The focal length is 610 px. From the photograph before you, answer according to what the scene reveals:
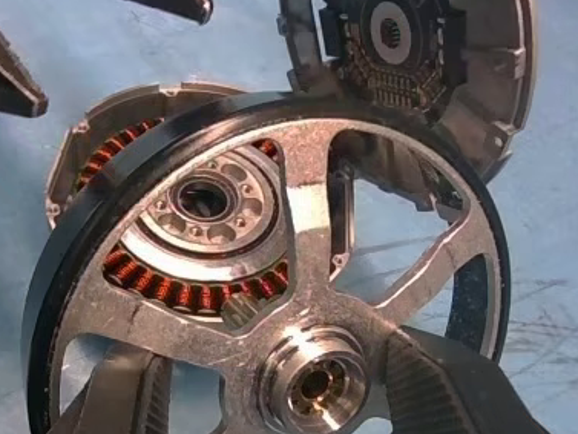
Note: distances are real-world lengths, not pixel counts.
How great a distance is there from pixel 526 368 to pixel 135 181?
0.552 ft

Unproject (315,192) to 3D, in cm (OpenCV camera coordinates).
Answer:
(0.3, -0.3, 8.8)

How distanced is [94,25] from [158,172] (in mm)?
202

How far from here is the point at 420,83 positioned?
15.7cm

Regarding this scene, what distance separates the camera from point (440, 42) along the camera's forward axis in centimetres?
14.6

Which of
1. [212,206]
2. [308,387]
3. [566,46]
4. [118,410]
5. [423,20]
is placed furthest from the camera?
[566,46]

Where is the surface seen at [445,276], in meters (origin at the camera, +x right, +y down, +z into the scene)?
(0.025, 0.010, 0.103)

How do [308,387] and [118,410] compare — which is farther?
[308,387]

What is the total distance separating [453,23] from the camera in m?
0.140

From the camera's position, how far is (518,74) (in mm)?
128

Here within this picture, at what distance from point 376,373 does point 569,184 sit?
0.200 metres

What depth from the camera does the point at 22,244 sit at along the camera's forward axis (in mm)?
184

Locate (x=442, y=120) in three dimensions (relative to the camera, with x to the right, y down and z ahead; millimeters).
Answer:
(36, -22, 153)

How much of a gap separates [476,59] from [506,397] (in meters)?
0.085

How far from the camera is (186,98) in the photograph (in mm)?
201

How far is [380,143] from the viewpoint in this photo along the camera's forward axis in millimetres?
111

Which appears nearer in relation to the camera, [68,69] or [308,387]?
[308,387]

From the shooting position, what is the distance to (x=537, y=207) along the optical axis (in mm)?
252

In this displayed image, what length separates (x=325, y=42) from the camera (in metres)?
0.183

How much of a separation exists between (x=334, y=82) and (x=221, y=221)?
0.176 feet

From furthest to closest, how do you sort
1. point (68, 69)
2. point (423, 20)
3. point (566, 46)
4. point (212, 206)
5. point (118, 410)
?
point (566, 46)
point (68, 69)
point (212, 206)
point (423, 20)
point (118, 410)

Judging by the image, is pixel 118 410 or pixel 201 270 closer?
pixel 118 410

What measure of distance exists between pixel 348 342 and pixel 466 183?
32mm
